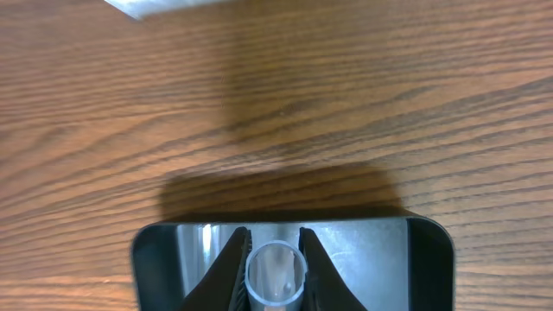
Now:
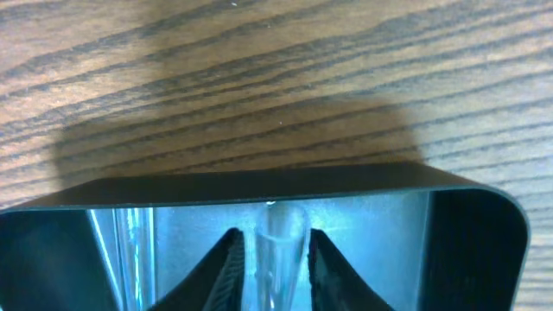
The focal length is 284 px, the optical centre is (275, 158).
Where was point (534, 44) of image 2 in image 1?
[467, 135]
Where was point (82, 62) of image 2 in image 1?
[191, 145]
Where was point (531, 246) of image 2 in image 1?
[496, 274]
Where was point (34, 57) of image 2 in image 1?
[165, 142]
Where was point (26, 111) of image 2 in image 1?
[153, 173]
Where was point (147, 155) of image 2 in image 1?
[223, 202]
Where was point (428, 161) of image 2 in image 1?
[408, 208]
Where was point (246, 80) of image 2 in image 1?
[288, 156]
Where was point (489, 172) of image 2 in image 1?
[453, 217]
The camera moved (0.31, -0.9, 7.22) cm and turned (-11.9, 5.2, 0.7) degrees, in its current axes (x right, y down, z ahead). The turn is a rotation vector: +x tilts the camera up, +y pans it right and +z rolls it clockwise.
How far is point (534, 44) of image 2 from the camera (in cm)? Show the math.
In image 1: (467, 135)
Lens distortion: small
Without the rotation = (467, 135) rotated by (11.9, -5.2, -0.7) degrees = (437, 75)
Parallax in x = 437 - 534 = -97 px
Pixels from centre = 437 - 275 = 162 px
Depth = (focal length * move right - pixels from centre * move ahead) / parallax = (284 * 0.31 - 162 * 7.22) / (-97) = (88.04 - 1169.64) / (-97) = -1081.6 / (-97) = 11.2 cm
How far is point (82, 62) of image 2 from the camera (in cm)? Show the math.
In image 1: (191, 145)
Lens distortion: small
Without the rotation = (191, 145) rotated by (11.9, -5.2, -0.7) degrees = (158, 84)
Parallax in x = 158 - 82 = 76 px
Pixels from centre = 158 - 275 = -117 px
Depth = (focal length * move right - pixels from centre * move ahead) / parallax = (284 * 0.31 - (-117) * 7.22) / 76 = (88.04 - (-844.74)) / 76 = 932.78 / 76 = 12.3 cm
